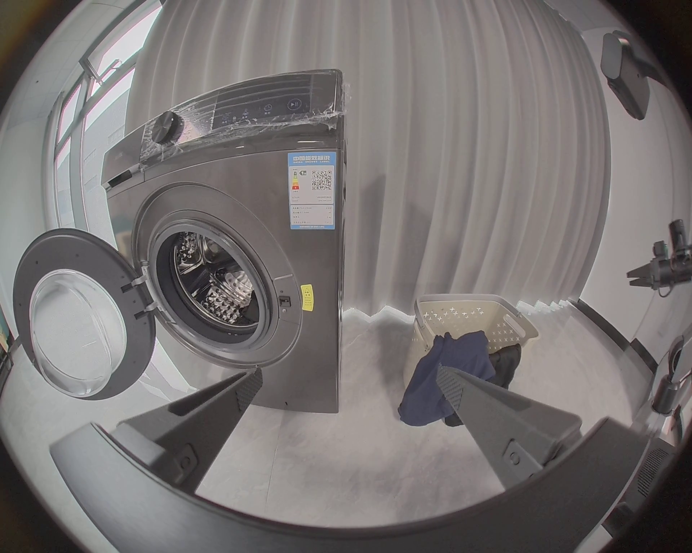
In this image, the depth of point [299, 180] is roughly 24.2 centimeters.
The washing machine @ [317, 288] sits 32.0 centimeters from the camera.
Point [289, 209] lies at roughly 26.1 centimeters from the camera.
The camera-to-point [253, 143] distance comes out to 21.4 centimeters.
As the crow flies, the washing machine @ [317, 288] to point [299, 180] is 17.6 centimeters.
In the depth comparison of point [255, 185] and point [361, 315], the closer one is point [255, 185].
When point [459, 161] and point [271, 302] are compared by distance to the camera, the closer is point [271, 302].
